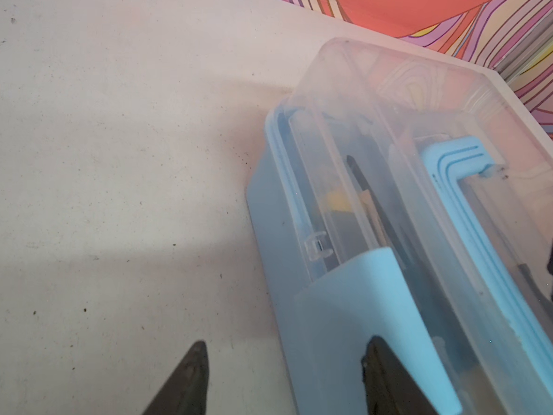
Please compute the straight-line distance between the spot at pixel x=219, y=288 and the blue latch @ x=368, y=294. Measure in m. Straight line: 0.115 meters.
Please compute the straight-line distance between the blue handle @ x=451, y=167 and the spot at pixel x=63, y=128. Measure in m. Straight line: 0.236 meters.
Please compute the straight-line distance between the spot at pixel x=289, y=121 and the spot at pixel x=499, y=163. Measure in m. Straight line: 0.114 meters.
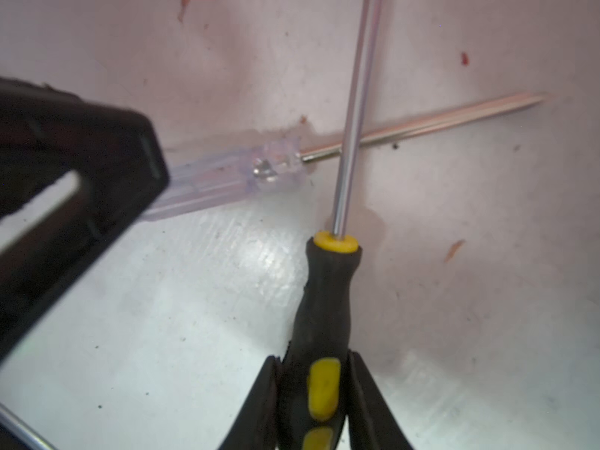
Please compute the straight-line distance between the spot at pixel x=210, y=389 and the spot at pixel x=294, y=259. Measure in m. Straight line: 0.075 meters.
Please compute the straight-line distance between the spot at pixel x=444, y=98 and the spot at pixel x=537, y=356. Measure in m. Straight line: 0.087 meters.
Please compute the straight-line distance between the spot at pixel x=283, y=58 and the spot at pixel x=555, y=244. Measure in m. Straight line: 0.104 meters.
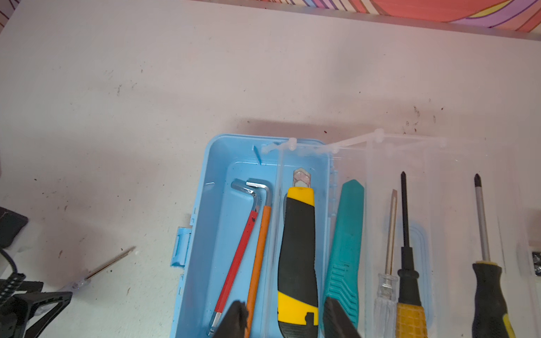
Please compute the straight-line distance between the orange hex key @ x=257, y=257 and the teal knife @ x=345, y=238. Measure in m. Straight line: 0.129 meters.
Please compute the straight-line distance between the red hex key @ x=236, y=260 and the yellow-and-black knife @ x=298, y=241. Measure in m. Straight line: 0.117 meters.
Please compute the straight-line distance between the spot at pixel x=37, y=87 and the spot at pixel x=319, y=309. Measure in m. Straight line: 0.597 meters.
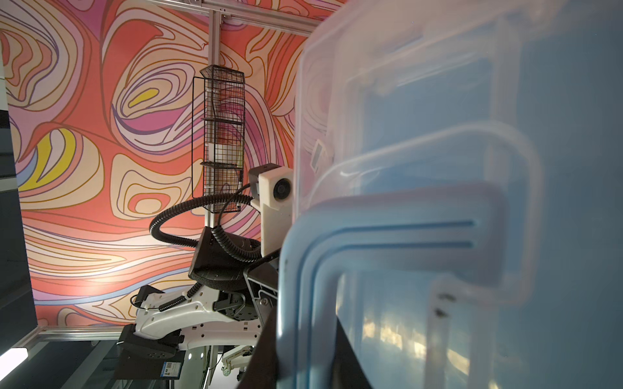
Please compute the straight-line distance between the spot at pixel x=64, y=253 and the spot at pixel x=119, y=134. Measure in m. Straight line: 0.412 meters.
Please compute the straight-line distance between the spot at pixel x=238, y=139 and the spot at pixel x=59, y=327. Measure in m. Straight line: 0.863 meters.
Please compute the straight-line distance between the spot at pixel x=173, y=351 and the spot at pixel x=259, y=111. Measure in m. Straight line: 0.641 meters.
